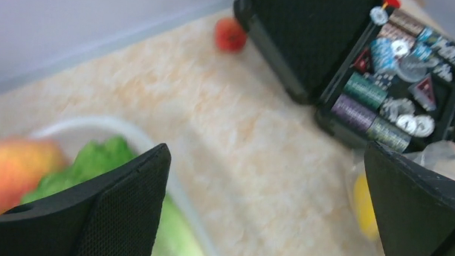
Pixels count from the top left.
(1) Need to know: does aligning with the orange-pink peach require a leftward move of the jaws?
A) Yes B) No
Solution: A
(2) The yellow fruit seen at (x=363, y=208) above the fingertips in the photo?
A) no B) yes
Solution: A
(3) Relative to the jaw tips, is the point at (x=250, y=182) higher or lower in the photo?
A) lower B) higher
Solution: A
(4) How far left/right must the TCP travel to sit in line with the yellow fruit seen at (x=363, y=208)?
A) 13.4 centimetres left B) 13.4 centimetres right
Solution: B
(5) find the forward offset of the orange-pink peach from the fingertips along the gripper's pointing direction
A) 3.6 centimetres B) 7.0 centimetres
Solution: B
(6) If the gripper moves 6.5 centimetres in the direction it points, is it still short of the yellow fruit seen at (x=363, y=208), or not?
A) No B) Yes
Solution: B
